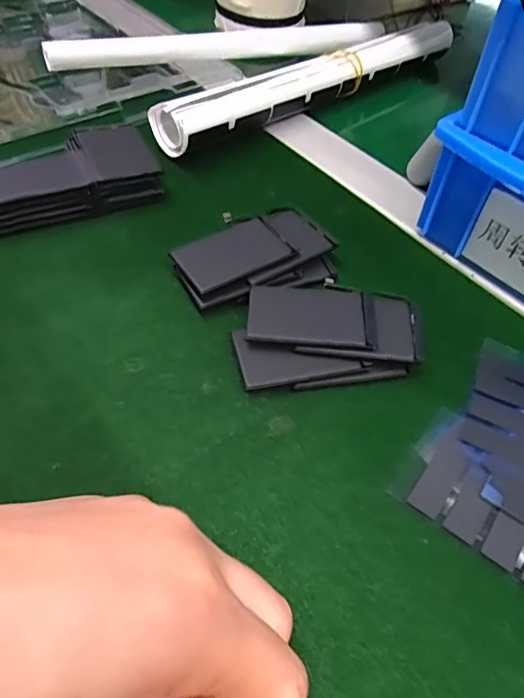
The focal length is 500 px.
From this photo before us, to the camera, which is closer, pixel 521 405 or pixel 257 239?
pixel 521 405

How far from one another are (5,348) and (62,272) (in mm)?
52

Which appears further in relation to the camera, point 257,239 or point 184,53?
point 184,53

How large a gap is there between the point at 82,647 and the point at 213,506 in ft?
0.304

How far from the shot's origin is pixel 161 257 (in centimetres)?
26.7

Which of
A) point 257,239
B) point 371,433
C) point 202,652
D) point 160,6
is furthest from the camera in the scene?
point 160,6

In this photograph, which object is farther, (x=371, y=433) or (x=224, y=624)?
(x=371, y=433)

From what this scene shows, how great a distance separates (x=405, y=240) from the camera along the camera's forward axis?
0.300m

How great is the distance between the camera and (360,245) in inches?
11.51

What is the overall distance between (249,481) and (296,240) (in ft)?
0.434

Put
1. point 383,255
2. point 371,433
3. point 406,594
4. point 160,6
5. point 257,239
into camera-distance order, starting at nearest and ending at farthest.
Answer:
1. point 406,594
2. point 371,433
3. point 257,239
4. point 383,255
5. point 160,6

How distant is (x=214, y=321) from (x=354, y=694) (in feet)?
0.519

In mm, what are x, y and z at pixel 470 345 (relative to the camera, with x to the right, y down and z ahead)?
(102, -2, 245)

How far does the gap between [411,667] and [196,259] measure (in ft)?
0.622

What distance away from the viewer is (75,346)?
9.00 inches

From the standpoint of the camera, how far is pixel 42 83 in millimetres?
371

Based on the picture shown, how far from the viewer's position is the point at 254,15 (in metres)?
0.444

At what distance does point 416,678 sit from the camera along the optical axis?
15.7 cm

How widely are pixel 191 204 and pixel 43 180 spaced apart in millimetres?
85

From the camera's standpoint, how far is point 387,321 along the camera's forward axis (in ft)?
0.760

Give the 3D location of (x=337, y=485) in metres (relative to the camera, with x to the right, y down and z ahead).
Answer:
(0.030, 0.053, 0.194)

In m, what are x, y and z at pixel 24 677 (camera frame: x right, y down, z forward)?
(-0.044, 0.062, 0.093)

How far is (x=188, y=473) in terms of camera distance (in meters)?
0.197
